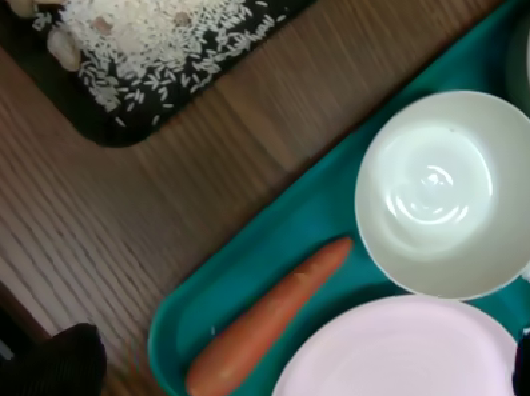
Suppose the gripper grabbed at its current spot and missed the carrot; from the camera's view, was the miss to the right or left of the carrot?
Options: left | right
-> right
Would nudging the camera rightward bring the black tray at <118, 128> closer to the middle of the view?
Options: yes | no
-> no
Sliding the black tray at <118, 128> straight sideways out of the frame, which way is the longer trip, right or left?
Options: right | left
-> right
